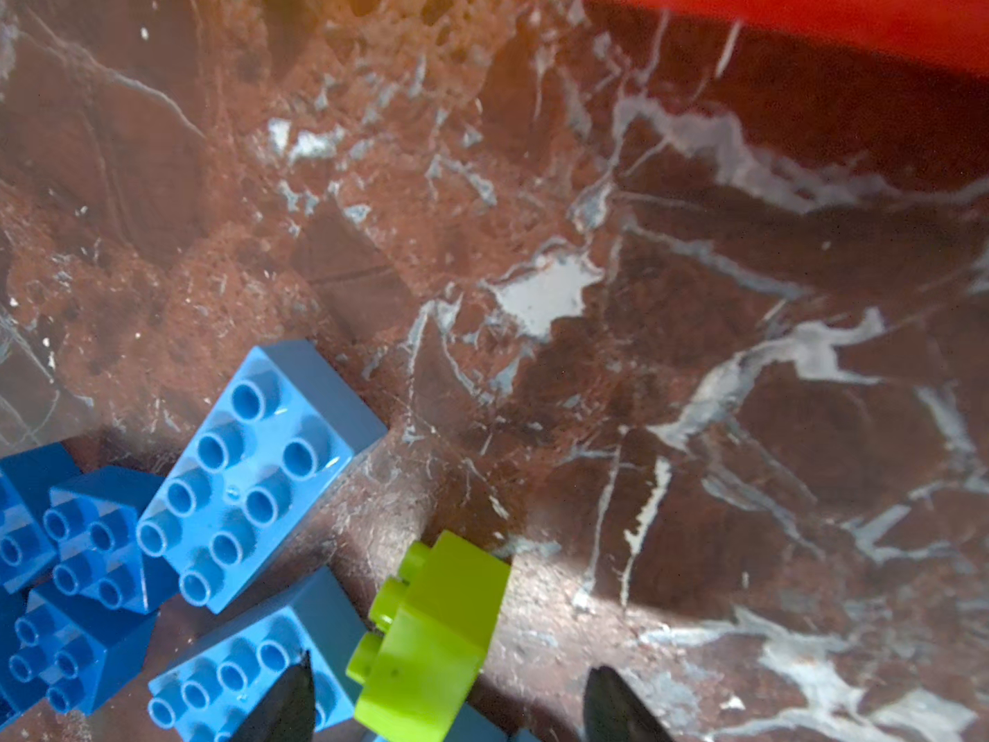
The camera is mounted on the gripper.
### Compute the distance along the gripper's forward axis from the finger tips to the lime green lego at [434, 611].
around 0.6 centimetres

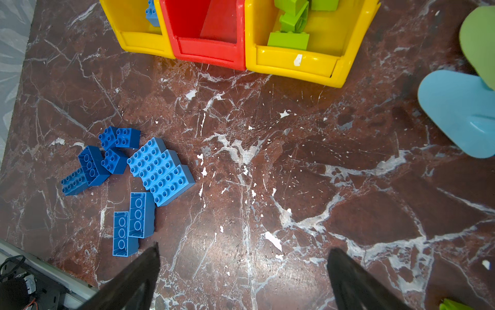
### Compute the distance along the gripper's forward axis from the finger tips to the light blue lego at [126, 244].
around 13.1 centimetres

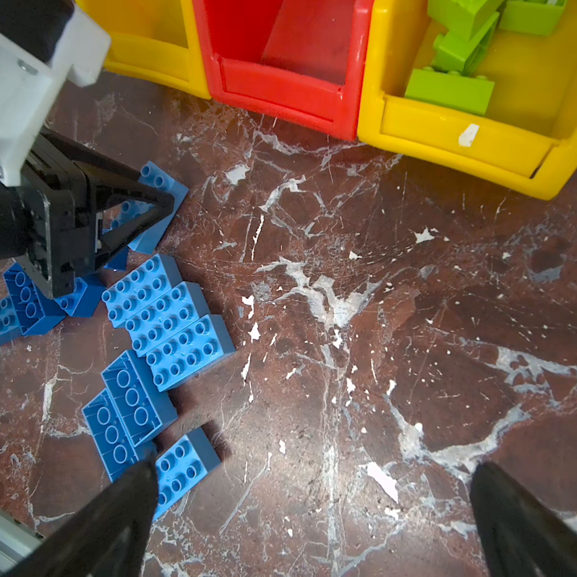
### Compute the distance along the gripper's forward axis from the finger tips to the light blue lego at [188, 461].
around 10.3 centimetres

